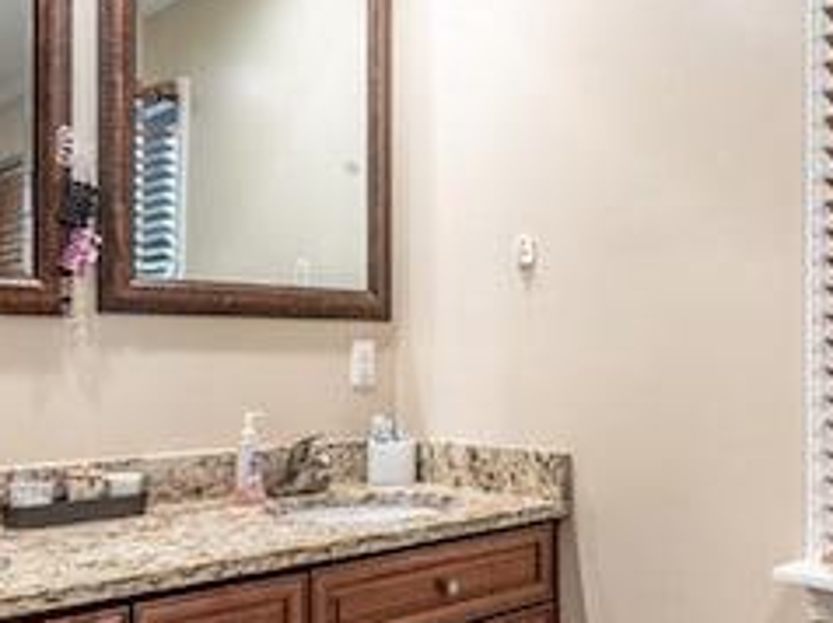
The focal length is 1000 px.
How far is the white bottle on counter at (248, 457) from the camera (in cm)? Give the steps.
Opposite edges: (248, 410), (248, 504)
Real size ≈ 20.4 cm
Size in pixels = 504 − 410 = 94 px
Distance = focal length × real size / size in pixels = 1000 × 20.4 / 94 = 217.0 cm
